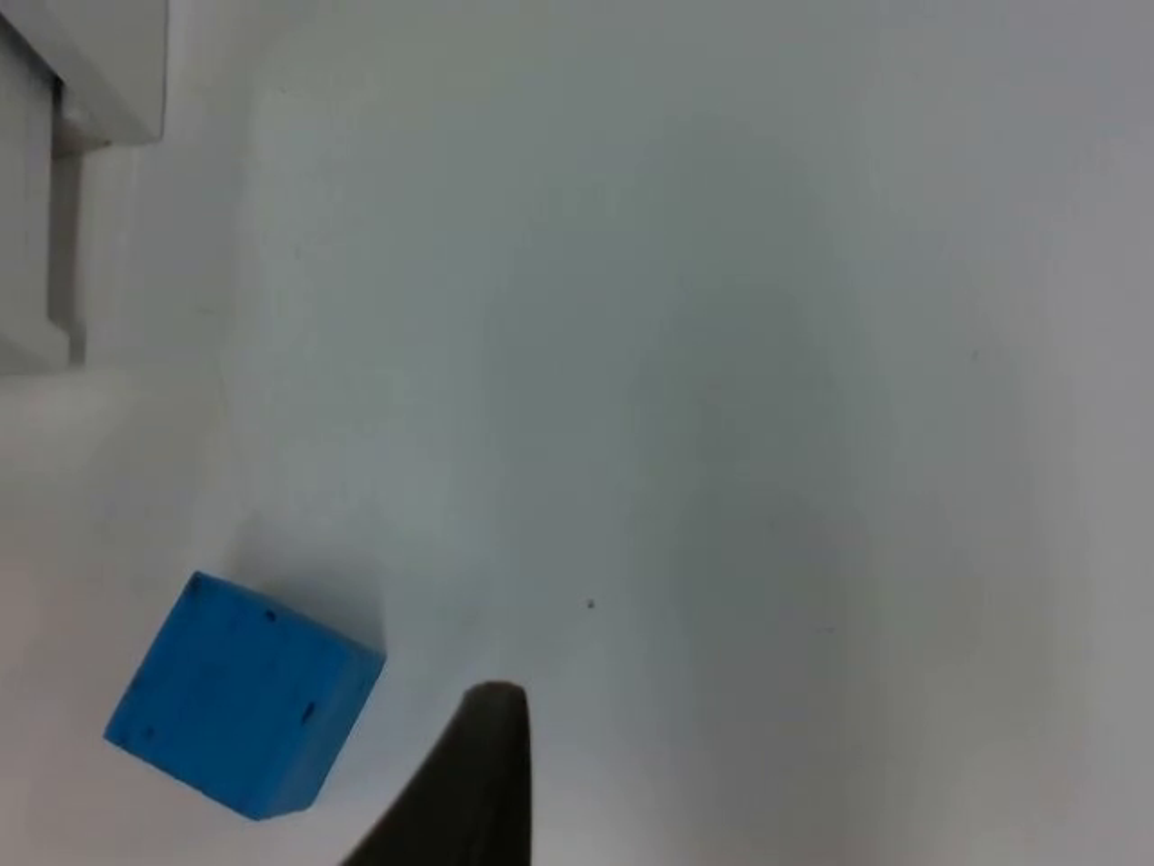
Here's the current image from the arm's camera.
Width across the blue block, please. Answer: 0.063 m
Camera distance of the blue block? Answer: I'd estimate 0.294 m.
